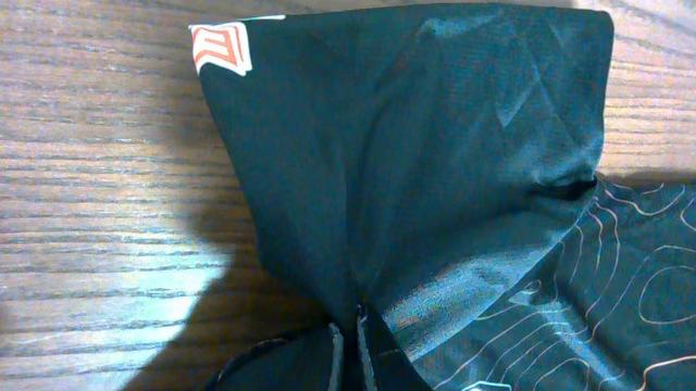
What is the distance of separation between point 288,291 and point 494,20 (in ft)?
0.507

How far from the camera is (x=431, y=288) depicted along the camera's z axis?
15.5 centimetres

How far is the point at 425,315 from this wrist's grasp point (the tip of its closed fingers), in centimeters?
7.2

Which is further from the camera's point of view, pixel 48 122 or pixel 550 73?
pixel 550 73

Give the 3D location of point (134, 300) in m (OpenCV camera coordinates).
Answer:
(-0.088, 0.043, 0.142)

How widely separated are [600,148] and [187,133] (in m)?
0.202

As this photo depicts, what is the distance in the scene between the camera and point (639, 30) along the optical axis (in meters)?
0.191

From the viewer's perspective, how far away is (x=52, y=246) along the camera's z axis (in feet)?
0.438

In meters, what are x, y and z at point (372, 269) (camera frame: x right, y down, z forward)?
(0.010, 0.032, 0.153)

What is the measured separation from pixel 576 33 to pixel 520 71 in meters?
0.037

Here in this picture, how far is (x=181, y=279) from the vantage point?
14.6cm

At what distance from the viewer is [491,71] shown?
16.5 centimetres

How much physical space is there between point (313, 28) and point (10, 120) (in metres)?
0.115

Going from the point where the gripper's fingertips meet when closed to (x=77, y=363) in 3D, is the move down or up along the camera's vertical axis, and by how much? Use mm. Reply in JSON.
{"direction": "down", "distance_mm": 33}

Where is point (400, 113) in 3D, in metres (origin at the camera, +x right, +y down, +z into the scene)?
(0.022, -0.035, 0.152)

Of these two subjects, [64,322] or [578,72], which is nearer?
[64,322]

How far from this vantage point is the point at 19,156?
128 mm

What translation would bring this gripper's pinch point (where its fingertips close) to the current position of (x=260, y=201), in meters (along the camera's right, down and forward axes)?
(-0.032, -0.032, 0.034)

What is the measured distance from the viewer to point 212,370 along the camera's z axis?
15.2 cm

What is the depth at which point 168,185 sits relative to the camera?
0.463ft

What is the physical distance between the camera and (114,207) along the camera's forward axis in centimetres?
13.7

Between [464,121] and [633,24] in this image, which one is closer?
[464,121]

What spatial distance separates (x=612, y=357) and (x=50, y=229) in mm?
277

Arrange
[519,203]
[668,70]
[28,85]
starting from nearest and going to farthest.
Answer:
[28,85] → [519,203] → [668,70]

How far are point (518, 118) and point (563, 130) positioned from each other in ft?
0.093

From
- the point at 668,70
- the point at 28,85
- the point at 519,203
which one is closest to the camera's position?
the point at 28,85

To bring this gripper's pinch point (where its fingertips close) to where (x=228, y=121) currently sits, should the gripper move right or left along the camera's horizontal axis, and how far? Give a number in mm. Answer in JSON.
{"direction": "left", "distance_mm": 42}
